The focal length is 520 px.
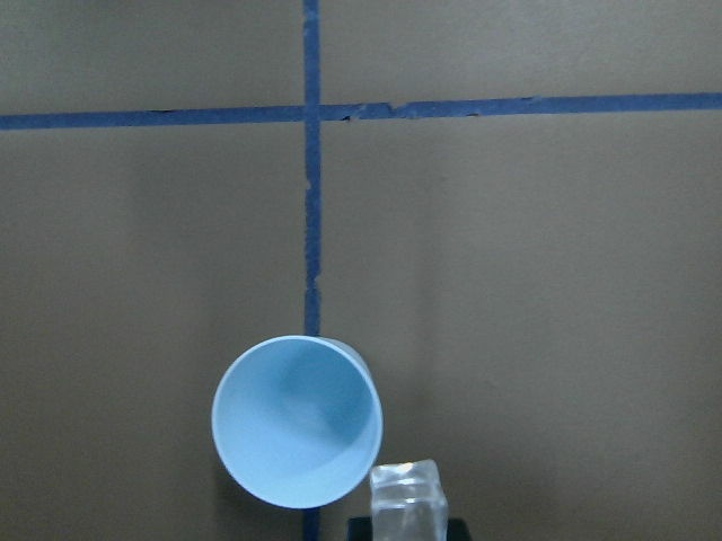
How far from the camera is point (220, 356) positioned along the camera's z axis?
324mm

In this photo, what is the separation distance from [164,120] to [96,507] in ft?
0.82

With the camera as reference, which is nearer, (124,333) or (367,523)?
(367,523)

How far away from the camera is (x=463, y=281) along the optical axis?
311mm

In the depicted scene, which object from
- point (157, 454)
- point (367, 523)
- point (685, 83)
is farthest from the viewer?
point (157, 454)

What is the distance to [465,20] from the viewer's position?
1.027 ft

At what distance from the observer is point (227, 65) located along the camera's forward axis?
1.074 feet

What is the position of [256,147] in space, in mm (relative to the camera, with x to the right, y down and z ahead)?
(-66, -76, 325)

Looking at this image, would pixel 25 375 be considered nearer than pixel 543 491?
No

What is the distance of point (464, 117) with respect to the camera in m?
0.31

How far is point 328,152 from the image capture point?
32.0 cm

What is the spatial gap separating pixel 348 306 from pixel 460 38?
0.17m

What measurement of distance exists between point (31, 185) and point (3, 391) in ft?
0.45

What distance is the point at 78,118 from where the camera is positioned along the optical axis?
0.34 meters

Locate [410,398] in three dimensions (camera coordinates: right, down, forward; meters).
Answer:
(0.029, 0.078, 0.312)

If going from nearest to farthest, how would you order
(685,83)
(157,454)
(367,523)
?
(367,523) → (685,83) → (157,454)

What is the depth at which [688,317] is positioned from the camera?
0.30 metres

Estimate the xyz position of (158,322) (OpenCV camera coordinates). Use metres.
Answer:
(-0.128, 0.034, 0.329)

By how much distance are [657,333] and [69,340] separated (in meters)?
0.36

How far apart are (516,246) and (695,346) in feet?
0.38

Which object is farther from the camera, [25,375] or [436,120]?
[25,375]

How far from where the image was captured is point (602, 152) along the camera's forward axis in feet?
1.00

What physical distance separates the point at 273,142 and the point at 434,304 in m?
0.14
